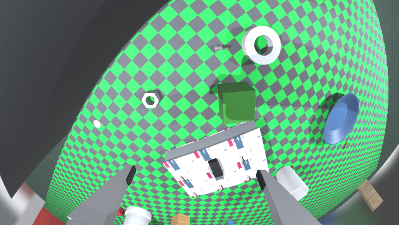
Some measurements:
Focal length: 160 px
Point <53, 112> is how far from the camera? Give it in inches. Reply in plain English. Point <53, 112> lies at roughly 23 inches from the camera.
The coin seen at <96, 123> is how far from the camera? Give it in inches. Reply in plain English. The coin seen at <96, 123> lies at roughly 11 inches from the camera.
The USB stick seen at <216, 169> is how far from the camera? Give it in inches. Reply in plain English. The USB stick seen at <216, 169> lies at roughly 11 inches from the camera.
